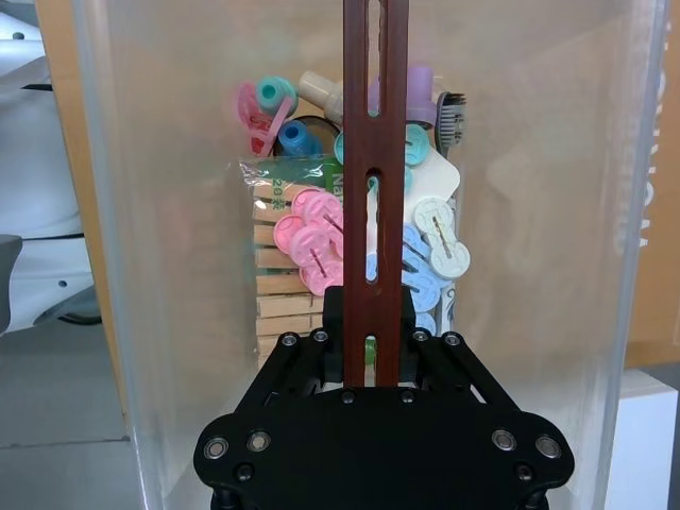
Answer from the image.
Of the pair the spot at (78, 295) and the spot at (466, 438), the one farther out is the spot at (78, 295).
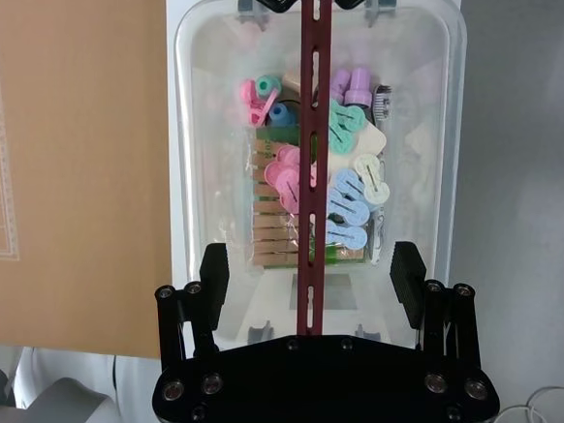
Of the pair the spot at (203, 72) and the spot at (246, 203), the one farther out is the spot at (246, 203).
